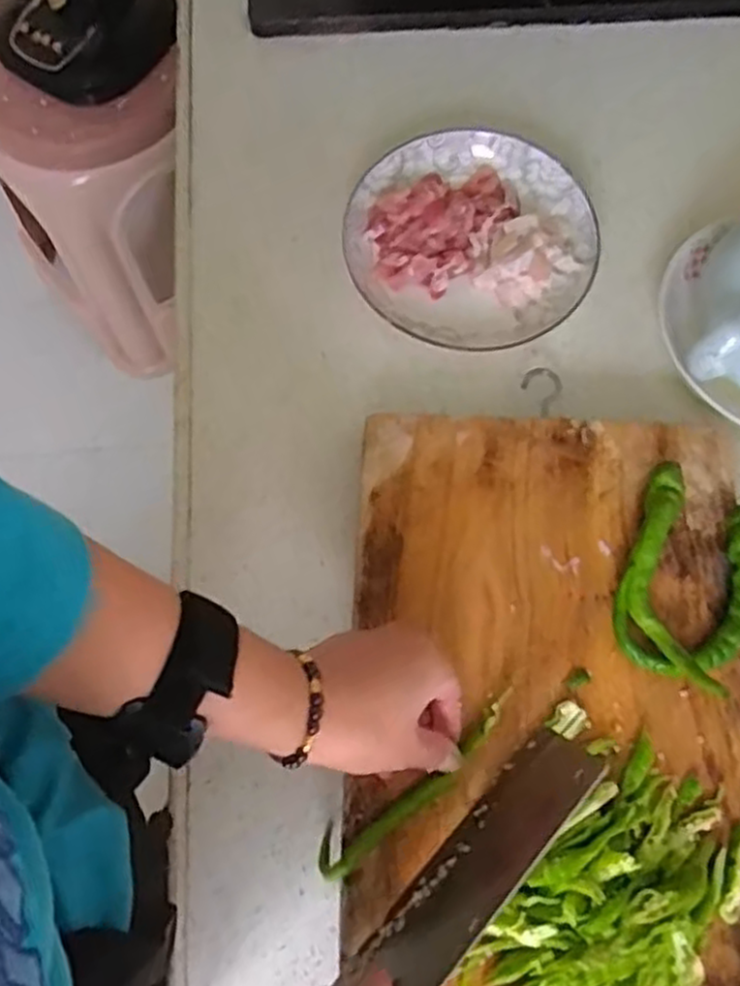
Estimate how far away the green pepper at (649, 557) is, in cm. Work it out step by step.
Opposite edges: (680, 467), (628, 658)
Actual span ~ 11.6 cm
Span in the image = sqrt((680 - 628)**2 + (658 - 467)**2) = 198 px
Focal length ~ 760 px
Depth = focal length * actual span / span in the image = 760 * 11.6 / 198 = 44.5 cm
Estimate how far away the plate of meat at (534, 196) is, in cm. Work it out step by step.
Opposite edges: (341, 240), (600, 240)
Actual span ~ 18.7 cm
Span in the image = 600 - 341 = 259 px
Depth = focal length * actual span / span in the image = 760 * 18.7 / 259 = 54.9 cm
